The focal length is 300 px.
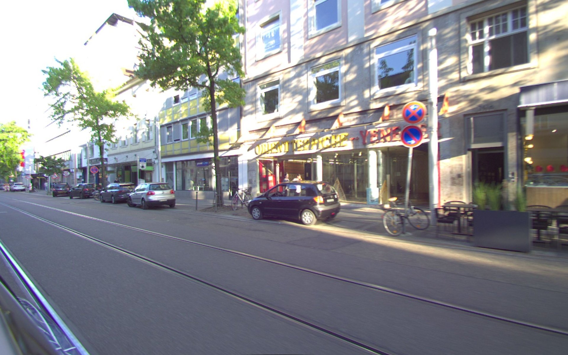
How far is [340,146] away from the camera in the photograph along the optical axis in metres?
14.6

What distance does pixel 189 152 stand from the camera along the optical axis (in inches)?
942

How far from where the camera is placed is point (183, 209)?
54.0ft

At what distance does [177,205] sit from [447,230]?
1552 centimetres

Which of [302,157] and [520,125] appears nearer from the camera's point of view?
[520,125]

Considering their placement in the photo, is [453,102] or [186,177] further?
[186,177]

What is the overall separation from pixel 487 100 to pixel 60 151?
62.2 metres

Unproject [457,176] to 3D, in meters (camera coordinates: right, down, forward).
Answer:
(6.77, 0.01, 11.26)

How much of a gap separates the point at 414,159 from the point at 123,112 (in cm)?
2278

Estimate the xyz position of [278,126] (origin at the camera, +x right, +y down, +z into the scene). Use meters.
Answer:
(-0.06, -2.87, 17.47)

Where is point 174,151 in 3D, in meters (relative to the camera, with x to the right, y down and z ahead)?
(-9.04, -2.15, 25.53)

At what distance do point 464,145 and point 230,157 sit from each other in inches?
553

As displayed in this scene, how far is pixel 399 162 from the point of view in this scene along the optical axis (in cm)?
1844

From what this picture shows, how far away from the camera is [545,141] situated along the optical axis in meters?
13.8

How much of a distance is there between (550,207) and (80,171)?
181ft

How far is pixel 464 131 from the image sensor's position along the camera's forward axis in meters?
11.1

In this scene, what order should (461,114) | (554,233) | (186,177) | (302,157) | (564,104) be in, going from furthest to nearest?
(186,177) > (302,157) > (461,114) > (564,104) > (554,233)

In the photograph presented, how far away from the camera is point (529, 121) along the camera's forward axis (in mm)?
9314

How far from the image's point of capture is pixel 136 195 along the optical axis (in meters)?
17.3

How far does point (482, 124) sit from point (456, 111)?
3.22 feet

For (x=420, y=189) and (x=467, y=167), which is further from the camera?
(x=420, y=189)

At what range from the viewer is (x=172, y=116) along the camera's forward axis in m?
25.7

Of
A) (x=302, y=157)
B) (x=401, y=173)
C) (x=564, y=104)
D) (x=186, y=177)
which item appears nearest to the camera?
(x=564, y=104)
